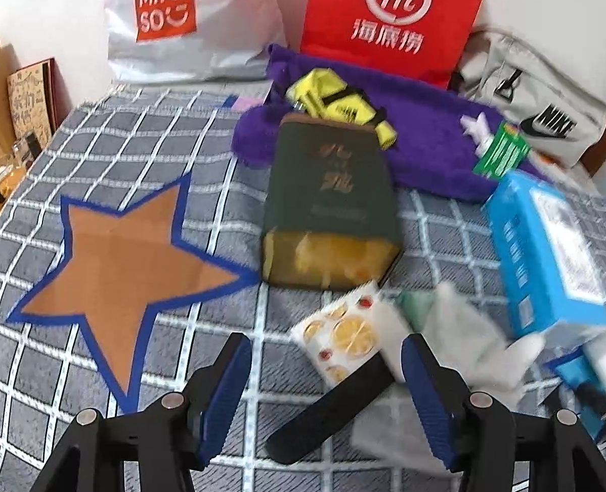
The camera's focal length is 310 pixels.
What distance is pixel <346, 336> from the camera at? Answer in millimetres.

roughly 184 mm

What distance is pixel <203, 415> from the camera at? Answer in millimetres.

roughly 69 mm

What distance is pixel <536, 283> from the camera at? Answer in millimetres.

roughly 183 mm

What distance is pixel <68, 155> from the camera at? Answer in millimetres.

roughly 253 mm

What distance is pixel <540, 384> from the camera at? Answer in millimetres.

roughly 174 mm

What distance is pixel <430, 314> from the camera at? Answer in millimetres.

roughly 186 mm

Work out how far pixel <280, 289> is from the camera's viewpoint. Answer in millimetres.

roughly 204 mm

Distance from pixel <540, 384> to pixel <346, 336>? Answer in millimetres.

roughly 169 mm

